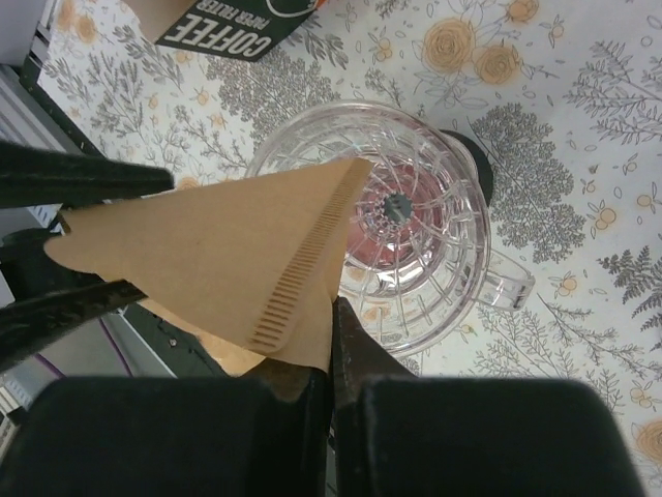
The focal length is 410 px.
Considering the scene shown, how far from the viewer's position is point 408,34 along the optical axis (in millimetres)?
325

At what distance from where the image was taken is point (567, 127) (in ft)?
0.982

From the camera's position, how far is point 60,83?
0.490m

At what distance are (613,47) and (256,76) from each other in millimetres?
291

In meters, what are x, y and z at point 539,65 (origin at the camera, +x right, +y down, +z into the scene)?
(0.151, -0.138, 0.296)

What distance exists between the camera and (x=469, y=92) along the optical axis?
1.045ft

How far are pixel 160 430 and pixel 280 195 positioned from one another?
0.099 metres

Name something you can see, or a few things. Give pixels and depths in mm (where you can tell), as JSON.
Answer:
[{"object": "glass dripper", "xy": [419, 243]}, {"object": "brown paper coffee filter", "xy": [208, 254], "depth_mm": 106}]

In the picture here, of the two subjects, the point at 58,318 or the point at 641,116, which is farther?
the point at 641,116

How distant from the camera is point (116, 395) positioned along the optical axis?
0.106 feet

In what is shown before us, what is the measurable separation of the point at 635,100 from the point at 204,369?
508mm

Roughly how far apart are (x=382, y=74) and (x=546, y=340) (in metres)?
0.266

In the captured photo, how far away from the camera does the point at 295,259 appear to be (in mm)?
103

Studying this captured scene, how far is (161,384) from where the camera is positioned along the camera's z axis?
33 mm

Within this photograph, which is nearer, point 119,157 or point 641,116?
point 641,116

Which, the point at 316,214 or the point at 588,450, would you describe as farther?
the point at 316,214

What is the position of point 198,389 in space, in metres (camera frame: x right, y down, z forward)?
(-0.011, 0.011, 0.033)

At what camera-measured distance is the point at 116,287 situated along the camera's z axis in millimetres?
108
